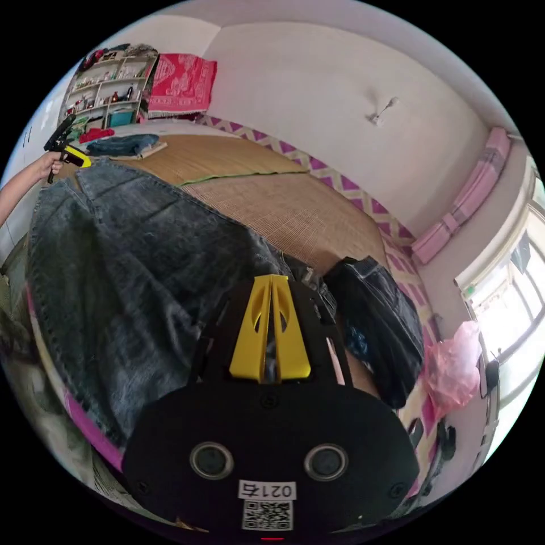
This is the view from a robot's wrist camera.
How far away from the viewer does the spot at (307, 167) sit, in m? 2.179 metres
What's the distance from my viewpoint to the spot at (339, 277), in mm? 573 millimetres
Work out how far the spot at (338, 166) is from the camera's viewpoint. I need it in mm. 1988 millimetres
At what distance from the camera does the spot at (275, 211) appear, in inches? 34.4 inches
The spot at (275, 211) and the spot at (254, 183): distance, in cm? 34.2 centimetres
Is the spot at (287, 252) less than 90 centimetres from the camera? yes
